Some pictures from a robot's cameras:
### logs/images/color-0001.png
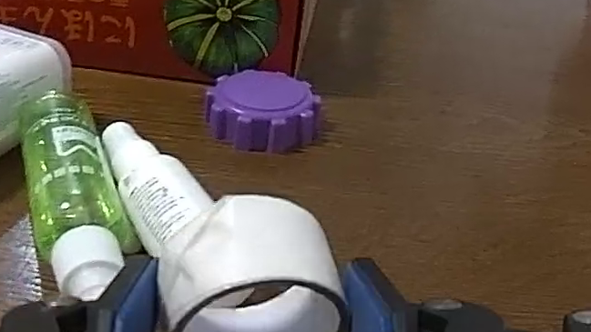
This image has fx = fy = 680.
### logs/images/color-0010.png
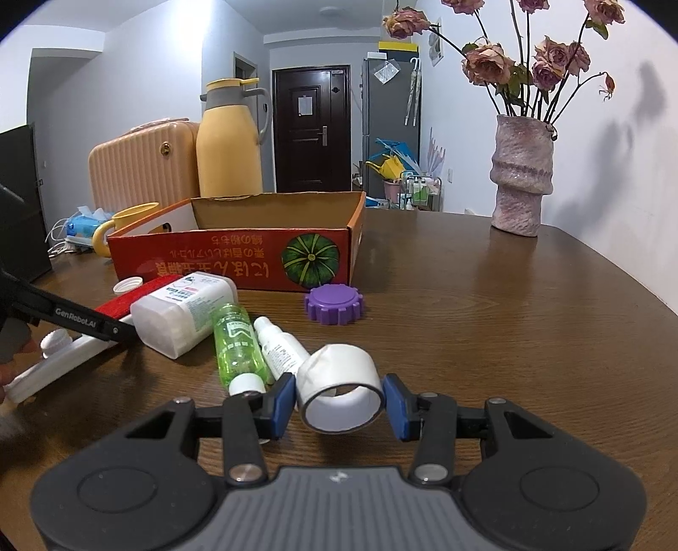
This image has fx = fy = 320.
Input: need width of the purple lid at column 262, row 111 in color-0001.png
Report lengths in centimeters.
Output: 5.1cm
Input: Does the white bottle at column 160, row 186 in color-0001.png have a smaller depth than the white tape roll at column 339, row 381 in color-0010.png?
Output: no
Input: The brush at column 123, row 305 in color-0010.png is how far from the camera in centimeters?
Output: 25.4cm
